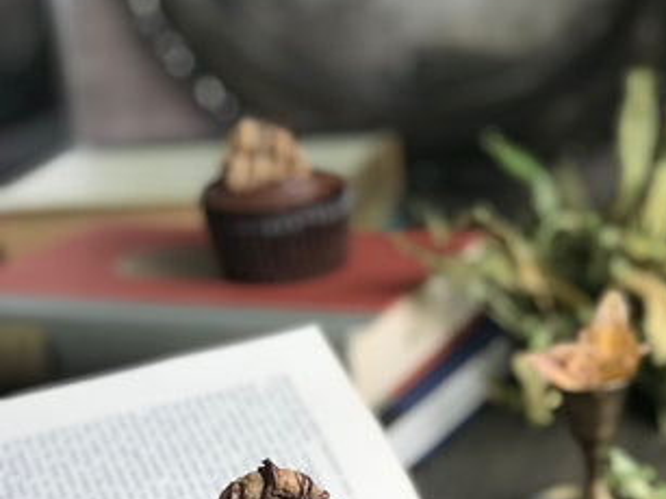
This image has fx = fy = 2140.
Query: From this vantage point, how far off is the blurred cupcake in background @ (274, 209)? Answer in centimetres. A rough figure will do. Answer in JSON.
Result: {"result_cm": 94}
Query: Quick one: depth of the surface at (580, 116)? Answer in centimetres. A rough figure will do. Answer in JSON.
Result: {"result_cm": 118}
Query: Compute the depth of the surface at (291, 254) in camera coordinates. Answer in centimetres. A rough figure will do. Answer in JSON.
Result: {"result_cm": 96}
Query: If you measured straight from the surface at (198, 309) to the blurred cupcake in background @ (274, 209) with a ruler, what would you get? Answer in centimetres. A rough figure will do. Answer in JSON.
Result: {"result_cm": 6}
Query: how about the surface at (372, 482), is it farther than 30 centimeters from the camera
Answer in JSON.
Result: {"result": true}
Query: How long would a straight line from the surface at (580, 116) to the surface at (291, 254) be? Answer in centimetres. A rough figure will do. Answer in JSON.
Result: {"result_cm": 28}
Query: Please report the distance between the lens and the surface at (198, 309). Answer in centimetres. A rough figure will do. Answer in JSON.
Result: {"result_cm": 95}
